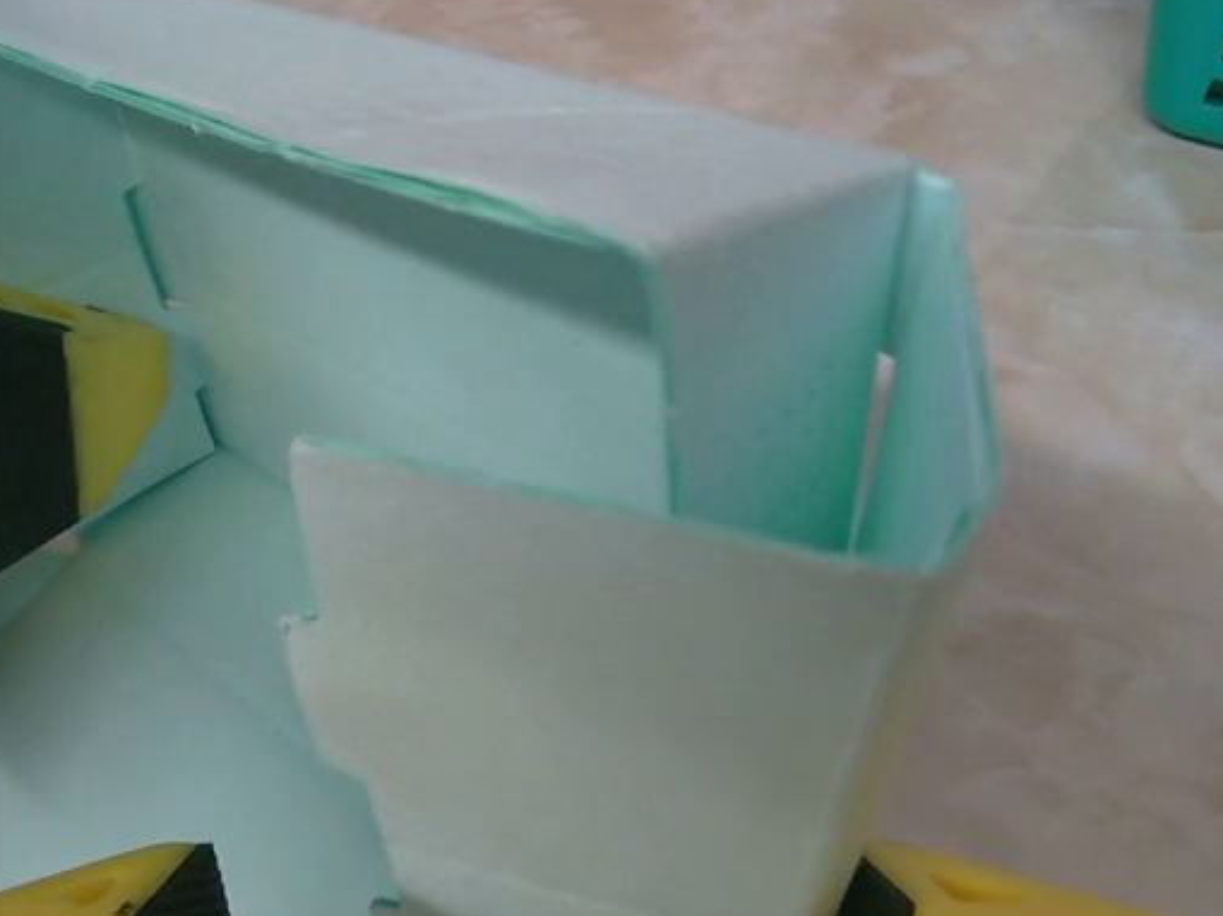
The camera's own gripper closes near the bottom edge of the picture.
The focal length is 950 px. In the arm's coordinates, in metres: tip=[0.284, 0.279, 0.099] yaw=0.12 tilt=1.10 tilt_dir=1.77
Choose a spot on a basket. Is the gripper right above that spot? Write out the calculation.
Basket: pixel (1219, 68)
Where the gripper would land: (528, 891)
Gap right in the image ≈ 0.176 m
Gap up in the image ≈ 0.216 m
Image right, in the arm's axes = (cos(yaw), sin(yaw)) = (cos(0.12), sin(0.12)) = (0.993, 0.120)
Image up, in the arm's axes = (-sin(yaw), cos(yaw)) = (-0.120, 0.993)
Move = gap right · image right + gap up · image up = 0.176 · (0.993, 0.120) + 0.216 · (-0.120, 0.993) = (0.149, 0.236) m
New position = tip + move = (0.284, 0.279) + (0.149, 0.236) = (0.433, 0.515) m
Length of the move = √(0.149² + 0.236²) = 0.279 m
Lined up (within 0.02 m)? 0.279 ≥ 0.02, so no
